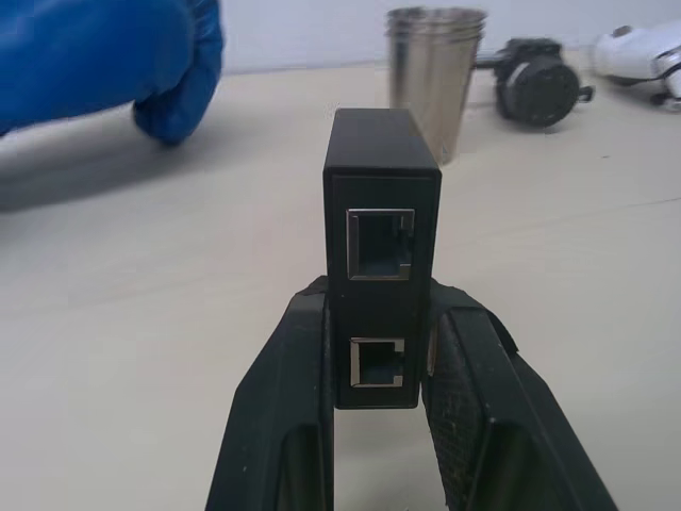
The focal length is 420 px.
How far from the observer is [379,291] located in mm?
78

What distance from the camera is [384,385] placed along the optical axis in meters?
0.089

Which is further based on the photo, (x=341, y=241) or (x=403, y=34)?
(x=403, y=34)

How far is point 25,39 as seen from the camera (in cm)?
21.1

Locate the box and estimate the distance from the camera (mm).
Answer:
[380, 257], 76 mm

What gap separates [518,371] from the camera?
6.5 centimetres

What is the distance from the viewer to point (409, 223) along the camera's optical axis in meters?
0.074

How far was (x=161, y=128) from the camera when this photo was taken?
298 millimetres

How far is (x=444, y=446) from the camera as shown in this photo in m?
0.072

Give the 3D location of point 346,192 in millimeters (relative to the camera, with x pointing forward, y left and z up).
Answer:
(72, -1, 11)

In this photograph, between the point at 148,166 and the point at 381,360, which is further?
the point at 148,166

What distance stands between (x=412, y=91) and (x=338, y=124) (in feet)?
0.665

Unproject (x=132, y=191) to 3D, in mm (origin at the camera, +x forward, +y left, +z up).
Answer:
(302, 150, 48)

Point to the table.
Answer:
(129, 320)

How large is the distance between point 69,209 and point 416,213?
0.953 feet

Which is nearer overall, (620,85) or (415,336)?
(415,336)

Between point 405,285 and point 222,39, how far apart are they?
0.280 metres

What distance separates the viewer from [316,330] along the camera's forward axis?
0.233 ft

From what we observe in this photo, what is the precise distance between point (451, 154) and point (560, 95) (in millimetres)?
113
